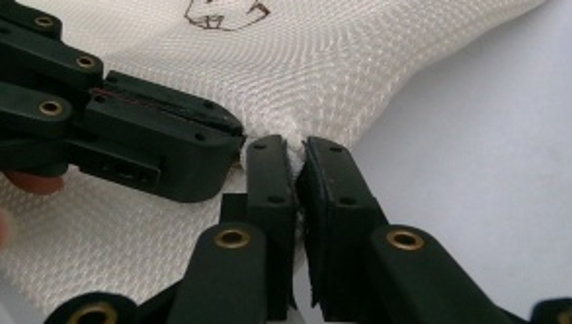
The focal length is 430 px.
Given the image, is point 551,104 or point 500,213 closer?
point 500,213

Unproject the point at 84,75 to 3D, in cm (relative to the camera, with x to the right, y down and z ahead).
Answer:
(-5.9, -2.5, 11.9)

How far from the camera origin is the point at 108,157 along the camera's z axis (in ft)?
0.37

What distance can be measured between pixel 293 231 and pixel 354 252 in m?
0.01

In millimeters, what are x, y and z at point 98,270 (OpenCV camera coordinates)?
(-66, 38, 144)

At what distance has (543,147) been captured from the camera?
0.626 feet

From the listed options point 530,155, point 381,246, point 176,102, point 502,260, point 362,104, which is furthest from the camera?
point 530,155

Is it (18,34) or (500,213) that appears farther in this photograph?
(500,213)

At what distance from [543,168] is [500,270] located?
53mm

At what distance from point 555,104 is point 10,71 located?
0.22m

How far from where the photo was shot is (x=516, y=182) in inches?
7.12

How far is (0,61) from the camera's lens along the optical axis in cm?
11.9

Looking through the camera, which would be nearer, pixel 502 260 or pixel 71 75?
pixel 71 75

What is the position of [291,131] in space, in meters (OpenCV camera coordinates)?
(0.001, -0.008, 0.111)

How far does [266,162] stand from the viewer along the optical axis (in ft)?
0.30

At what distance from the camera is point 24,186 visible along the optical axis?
0.475 feet

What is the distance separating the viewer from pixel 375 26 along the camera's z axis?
0.16m

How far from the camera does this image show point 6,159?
0.10 meters

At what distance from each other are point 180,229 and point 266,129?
0.06 m

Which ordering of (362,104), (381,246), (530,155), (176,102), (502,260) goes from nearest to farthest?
(381,246) < (176,102) < (362,104) < (502,260) < (530,155)

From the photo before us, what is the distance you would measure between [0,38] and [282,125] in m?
0.09

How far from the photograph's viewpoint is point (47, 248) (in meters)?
0.15
